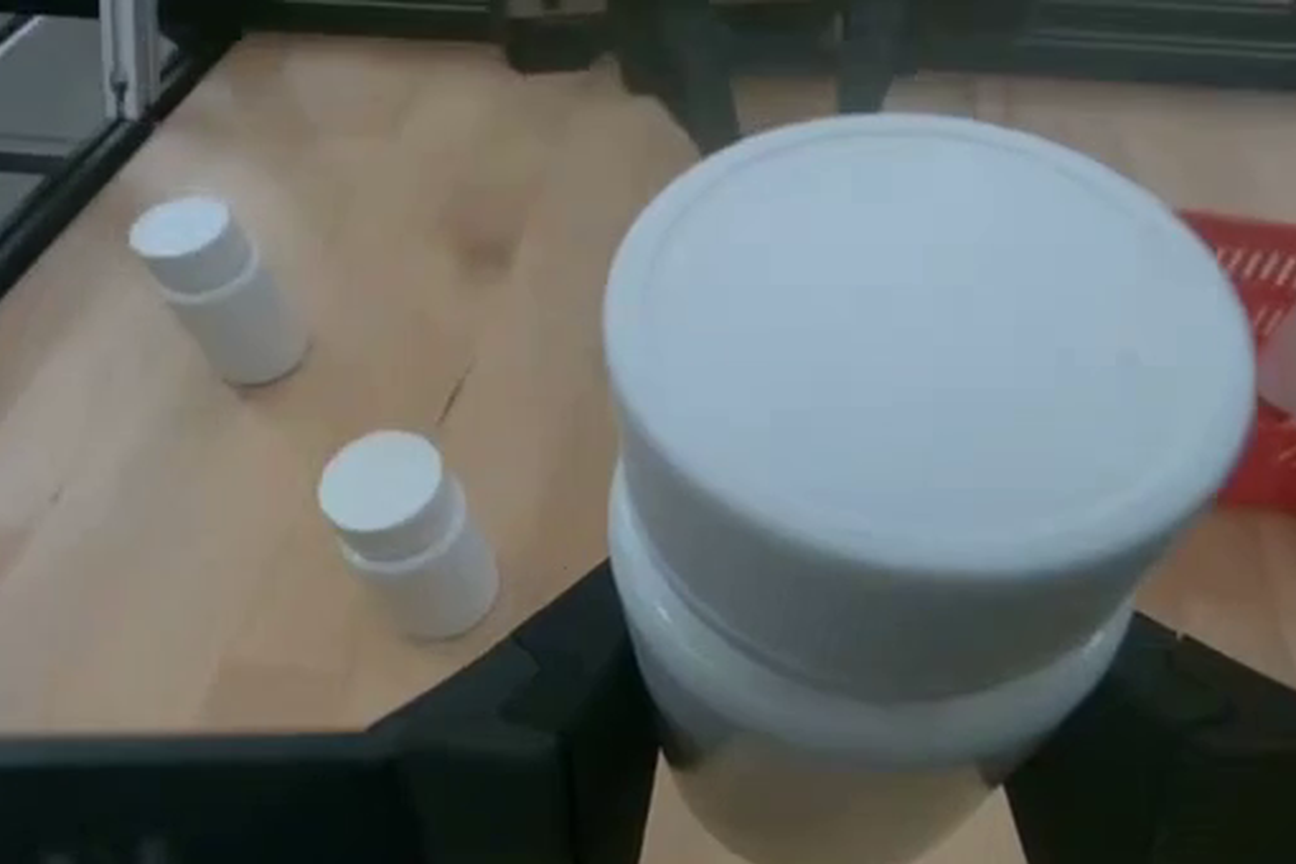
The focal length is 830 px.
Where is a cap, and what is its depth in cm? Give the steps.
Location: (189, 242)
Edge pixels: (165, 204), (217, 286)
Size in pixels = √((217 − 165)² + (286 − 204)²) = 97 px
Real size ≈ 3.7 cm
Distance = focal length × real size / size in pixels = 830 × 3.7 / 97 = 31.7 cm
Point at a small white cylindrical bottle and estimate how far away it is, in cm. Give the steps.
Location: (415, 547)
Edge pixels: (351, 564), (465, 507)
Size in pixels = √((465 − 351)² + (564 − 507)²) = 127 px
Real size ≈ 3.7 cm
Distance = focal length × real size / size in pixels = 830 × 3.7 / 127 = 24.2 cm
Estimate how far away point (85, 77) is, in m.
0.496
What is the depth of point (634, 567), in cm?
6.6
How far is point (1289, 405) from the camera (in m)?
0.324
